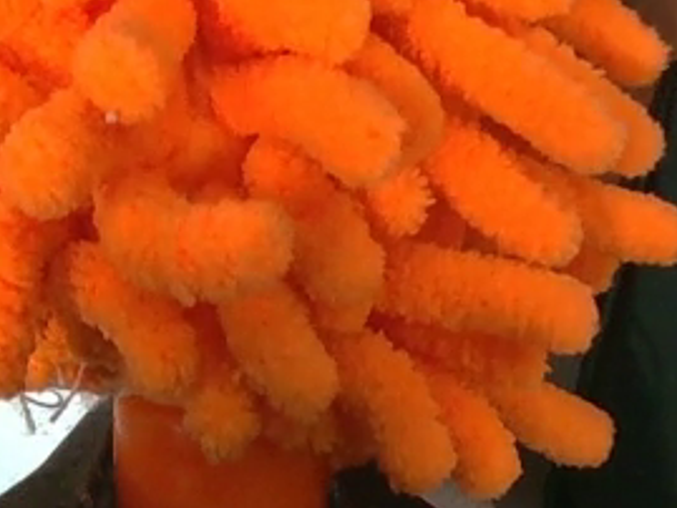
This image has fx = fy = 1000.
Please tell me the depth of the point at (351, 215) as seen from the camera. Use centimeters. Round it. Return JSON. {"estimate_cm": 9}
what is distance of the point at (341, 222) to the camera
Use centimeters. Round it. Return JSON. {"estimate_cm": 9}
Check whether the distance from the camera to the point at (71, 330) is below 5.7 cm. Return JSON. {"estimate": false}
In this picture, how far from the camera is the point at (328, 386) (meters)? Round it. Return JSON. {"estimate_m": 0.09}
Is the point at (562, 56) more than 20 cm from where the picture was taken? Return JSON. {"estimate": false}
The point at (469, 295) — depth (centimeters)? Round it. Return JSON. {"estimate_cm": 10}
